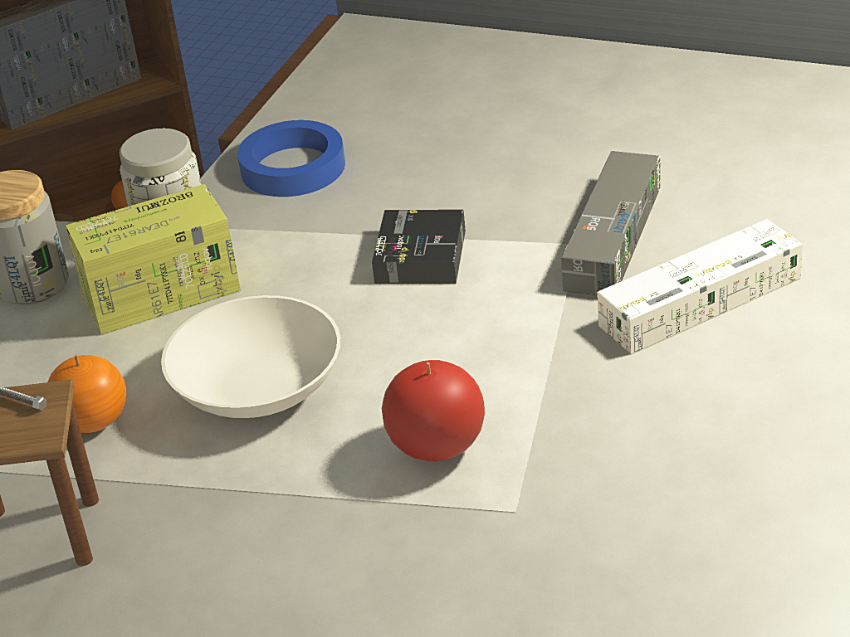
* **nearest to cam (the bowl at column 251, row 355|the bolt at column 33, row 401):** bolt
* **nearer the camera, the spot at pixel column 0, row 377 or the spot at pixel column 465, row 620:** spot at pixel column 465, row 620
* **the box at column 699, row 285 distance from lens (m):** 1.46
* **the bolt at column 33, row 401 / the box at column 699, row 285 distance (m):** 0.56
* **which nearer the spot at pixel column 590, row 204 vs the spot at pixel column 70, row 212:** spot at pixel column 590, row 204
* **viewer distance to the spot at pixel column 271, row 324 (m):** 1.50
